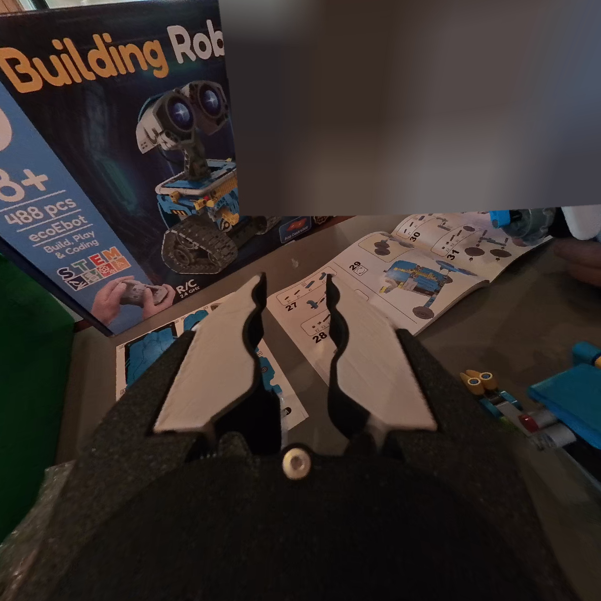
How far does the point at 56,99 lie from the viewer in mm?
156

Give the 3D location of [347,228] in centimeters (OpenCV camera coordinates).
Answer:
(6.6, -10.0, 35.4)

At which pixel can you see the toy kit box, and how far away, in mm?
(107, 156), 185 mm

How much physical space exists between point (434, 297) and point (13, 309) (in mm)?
348

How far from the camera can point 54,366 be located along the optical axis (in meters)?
0.22

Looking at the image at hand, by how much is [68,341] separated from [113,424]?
0.28 m

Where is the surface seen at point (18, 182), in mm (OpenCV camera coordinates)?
(-185, -78, 165)

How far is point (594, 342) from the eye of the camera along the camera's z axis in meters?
0.19

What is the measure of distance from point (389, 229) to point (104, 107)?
0.30m

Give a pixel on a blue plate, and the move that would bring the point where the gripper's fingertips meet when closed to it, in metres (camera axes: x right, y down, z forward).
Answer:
(572,400), offset (0.105, 0.053, -0.055)

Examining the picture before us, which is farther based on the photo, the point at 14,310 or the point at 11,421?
the point at 14,310

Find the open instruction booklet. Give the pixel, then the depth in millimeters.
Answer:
(390, 279), 249 millimeters

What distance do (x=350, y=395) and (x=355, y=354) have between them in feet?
0.05

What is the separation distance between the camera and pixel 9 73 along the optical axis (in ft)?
0.46

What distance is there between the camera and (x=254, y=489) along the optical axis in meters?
0.05

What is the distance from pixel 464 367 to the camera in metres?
0.19

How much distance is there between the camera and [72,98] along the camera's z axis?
0.16m

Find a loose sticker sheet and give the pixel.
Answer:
[143,361]

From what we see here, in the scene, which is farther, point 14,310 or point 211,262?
point 211,262

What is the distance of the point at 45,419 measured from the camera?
0.618 feet

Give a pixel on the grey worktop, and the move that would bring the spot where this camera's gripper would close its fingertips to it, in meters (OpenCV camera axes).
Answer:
(487,325), offset (0.156, 0.035, 0.057)

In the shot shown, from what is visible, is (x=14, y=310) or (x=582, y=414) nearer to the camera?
(x=582, y=414)
